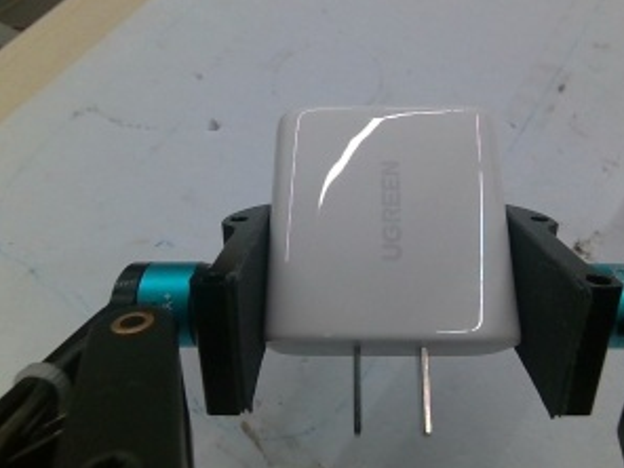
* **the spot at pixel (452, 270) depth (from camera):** 3.2 in
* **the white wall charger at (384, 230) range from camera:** 3.3 in
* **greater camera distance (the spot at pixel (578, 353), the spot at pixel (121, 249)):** the spot at pixel (121, 249)
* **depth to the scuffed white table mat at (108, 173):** 8.1 in
